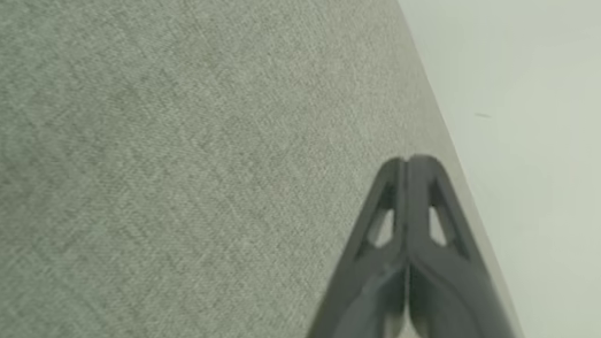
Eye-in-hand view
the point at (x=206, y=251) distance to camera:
21 cm
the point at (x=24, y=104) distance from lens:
17 cm
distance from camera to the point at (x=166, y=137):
21 cm
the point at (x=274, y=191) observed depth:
25 cm
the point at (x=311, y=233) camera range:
28 cm
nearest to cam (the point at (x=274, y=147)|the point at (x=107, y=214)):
the point at (x=107, y=214)
